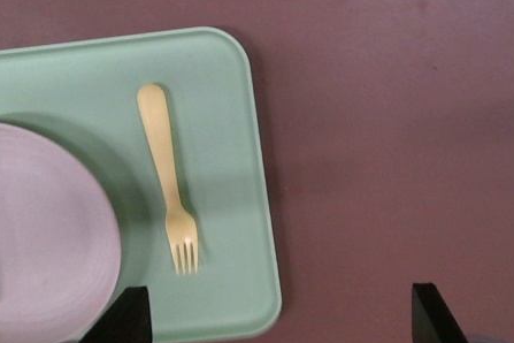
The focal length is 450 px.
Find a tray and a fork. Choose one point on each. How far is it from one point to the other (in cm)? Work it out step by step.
Tray: pixel (229, 139), depth ≈ 36.2 cm
Fork: pixel (168, 173), depth ≈ 36.4 cm
Gap in the image plane ≈ 5.7 cm
Depth gap = 36.4 − 36.2 = 0.2 cm
Distance = √(gap in the image plane² + depth gap²) = √(5.7² + 0.2²) = 5.7 cm
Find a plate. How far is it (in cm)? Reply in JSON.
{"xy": [45, 241], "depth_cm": 37.3}
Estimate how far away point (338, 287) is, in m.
0.394
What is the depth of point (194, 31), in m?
0.339
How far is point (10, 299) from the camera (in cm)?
38.2
